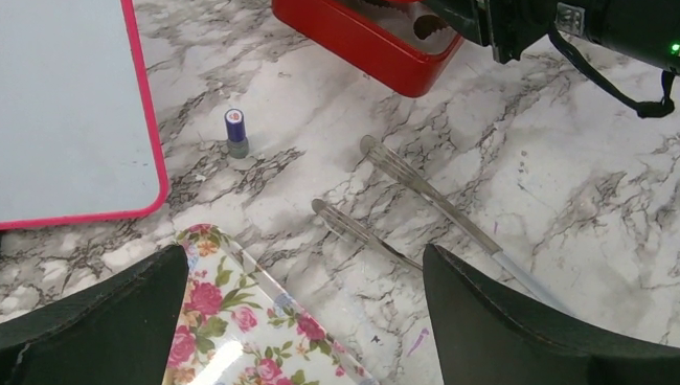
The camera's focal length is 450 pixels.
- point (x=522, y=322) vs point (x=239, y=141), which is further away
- point (x=239, y=141)
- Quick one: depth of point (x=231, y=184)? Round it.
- 15in
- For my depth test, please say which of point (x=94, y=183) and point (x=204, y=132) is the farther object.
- point (x=204, y=132)
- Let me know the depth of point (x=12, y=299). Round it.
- 13in
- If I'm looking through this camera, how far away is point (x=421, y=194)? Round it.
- 16in
